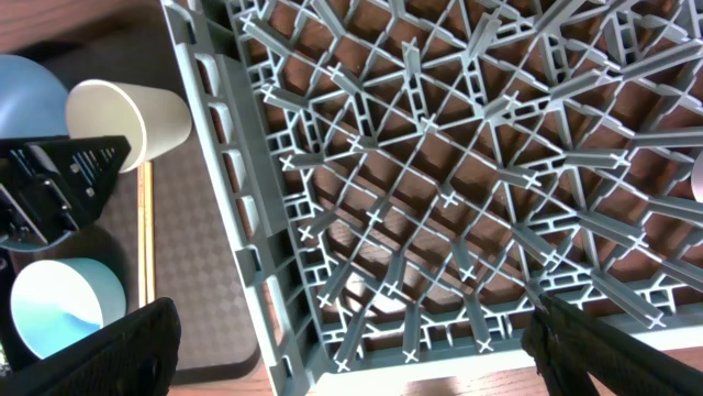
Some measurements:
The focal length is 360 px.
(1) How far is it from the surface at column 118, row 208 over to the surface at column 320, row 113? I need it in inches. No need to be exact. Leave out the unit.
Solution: 10
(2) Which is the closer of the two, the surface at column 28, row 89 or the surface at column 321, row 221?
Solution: surface at column 321, row 221
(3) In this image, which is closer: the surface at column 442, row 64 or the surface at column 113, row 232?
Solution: surface at column 442, row 64
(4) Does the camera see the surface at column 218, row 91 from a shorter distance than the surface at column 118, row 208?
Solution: yes
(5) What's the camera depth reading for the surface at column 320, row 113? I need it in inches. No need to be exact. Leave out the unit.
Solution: 13
